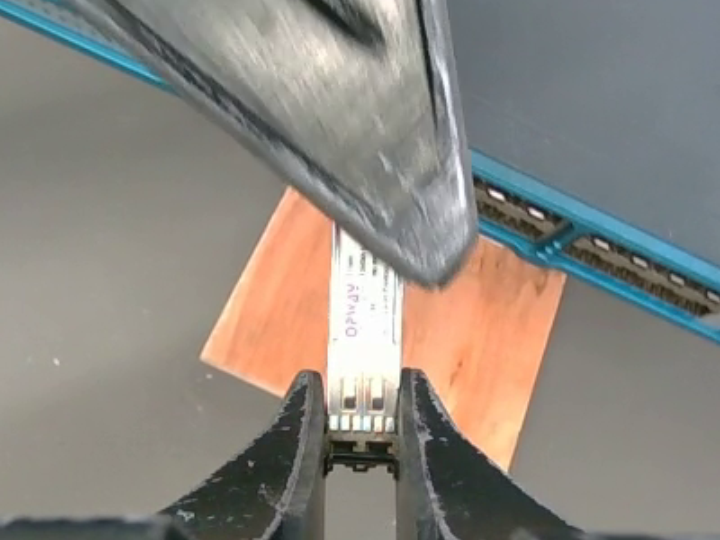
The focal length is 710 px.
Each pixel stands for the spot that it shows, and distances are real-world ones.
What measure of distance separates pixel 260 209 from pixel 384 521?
230 mm

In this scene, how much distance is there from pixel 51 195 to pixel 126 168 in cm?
5.2

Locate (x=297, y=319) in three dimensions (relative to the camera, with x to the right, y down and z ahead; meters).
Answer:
(-0.042, 0.034, 0.480)

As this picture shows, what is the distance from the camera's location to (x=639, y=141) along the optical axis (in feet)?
0.715

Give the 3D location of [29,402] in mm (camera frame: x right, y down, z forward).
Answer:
(-199, 80, 429)

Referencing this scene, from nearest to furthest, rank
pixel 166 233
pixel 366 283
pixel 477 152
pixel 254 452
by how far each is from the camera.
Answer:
pixel 254 452 < pixel 366 283 < pixel 477 152 < pixel 166 233

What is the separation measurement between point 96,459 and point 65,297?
10.5 cm

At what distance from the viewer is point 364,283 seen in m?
0.128

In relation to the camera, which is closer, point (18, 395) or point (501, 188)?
point (501, 188)

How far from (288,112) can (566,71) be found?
14.2cm

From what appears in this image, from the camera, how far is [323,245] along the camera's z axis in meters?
0.504

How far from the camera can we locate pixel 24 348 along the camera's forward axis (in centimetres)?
43.8

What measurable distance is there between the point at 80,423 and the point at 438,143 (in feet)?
1.277

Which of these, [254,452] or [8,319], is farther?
[8,319]

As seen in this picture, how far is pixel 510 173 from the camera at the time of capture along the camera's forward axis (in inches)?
8.05

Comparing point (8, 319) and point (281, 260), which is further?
point (281, 260)

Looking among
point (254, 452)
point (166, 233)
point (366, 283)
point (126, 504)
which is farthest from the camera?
point (166, 233)

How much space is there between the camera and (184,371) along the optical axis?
0.457 metres

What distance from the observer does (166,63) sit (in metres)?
0.100

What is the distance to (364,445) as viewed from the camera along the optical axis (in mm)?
128

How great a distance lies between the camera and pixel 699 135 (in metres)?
0.224

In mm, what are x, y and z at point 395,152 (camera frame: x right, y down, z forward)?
(5, -18, 107)

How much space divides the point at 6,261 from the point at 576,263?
1.202 feet
